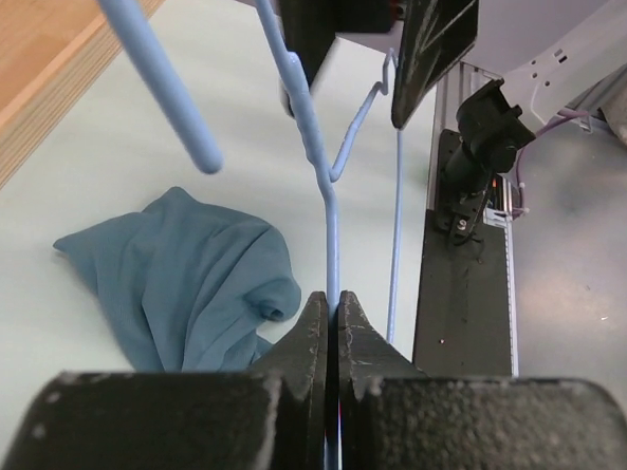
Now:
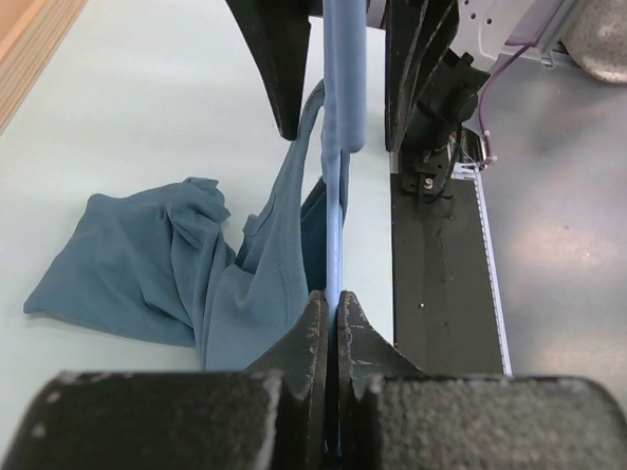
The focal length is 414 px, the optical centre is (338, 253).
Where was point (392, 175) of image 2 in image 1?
[428, 211]
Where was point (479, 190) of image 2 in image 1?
[508, 239]
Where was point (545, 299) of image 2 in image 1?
[559, 355]
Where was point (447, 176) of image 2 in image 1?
[478, 220]
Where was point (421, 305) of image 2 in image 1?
[441, 341]
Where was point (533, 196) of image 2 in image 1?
[558, 253]
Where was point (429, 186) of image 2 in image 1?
[462, 227]
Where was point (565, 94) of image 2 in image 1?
[599, 159]
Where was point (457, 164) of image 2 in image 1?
[489, 209]
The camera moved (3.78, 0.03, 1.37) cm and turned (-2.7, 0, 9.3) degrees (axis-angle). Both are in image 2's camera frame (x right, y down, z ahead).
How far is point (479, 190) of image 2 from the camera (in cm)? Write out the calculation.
Match in image 1: (508, 239)
Lens distortion: small
With the camera's turn undone = (508, 239) rotated by (2.7, 0, -9.3) degrees = (503, 192)
Parallax in x = 503 - 479 = 24 px
Pixels from centre = 503 - 338 = 165 px
Depth = (focal length · move right - pixels from centre · move ahead) / parallax = (414 · 3.78 - 165 · 1.37) / 24 = (1564.92 - 226.05) / 24 = 1338.87 / 24 = 55.8 cm
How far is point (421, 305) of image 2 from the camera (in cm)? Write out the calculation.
Match in image 1: (441, 341)
Lens distortion: small
With the camera's turn undone = (441, 341) rotated by (2.7, 0, -9.3) degrees = (451, 303)
Parallax in x = 451 - 421 = 30 px
Pixels from centre = 451 - 338 = 113 px
Depth = (focal length · move right - pixels from centre · move ahead) / parallax = (414 · 3.78 - 113 · 1.37) / 30 = (1564.92 - 154.81) / 30 = 1410.11 / 30 = 47.0 cm
